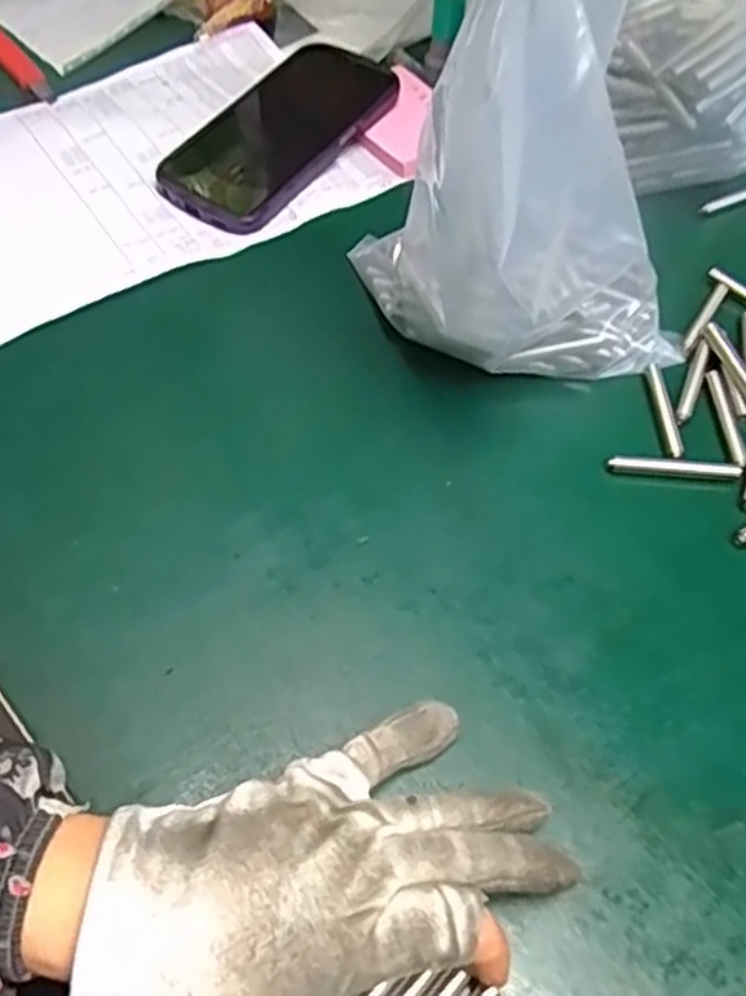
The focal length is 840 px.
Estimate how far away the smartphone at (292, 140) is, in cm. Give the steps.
Edge pixels: (189, 215), (370, 58)
Real span across the line of sight: about 14.7 cm
Apparent span = sqrt((370 - 189)^2 + (215 - 58)^2) = 240 px
Depth = focal length * real span / apparent span = 840 * 14.7 / 240 = 51.5 cm
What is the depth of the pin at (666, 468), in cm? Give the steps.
Edge pixels: (605, 463), (743, 473)
Real span across the line of sight: about 6.3 cm
Apparent span = sqrt((743 - 605)^2 + (473 - 463)^2) = 138 px
Depth = focal length * real span / apparent span = 840 * 6.3 / 138 = 38.3 cm
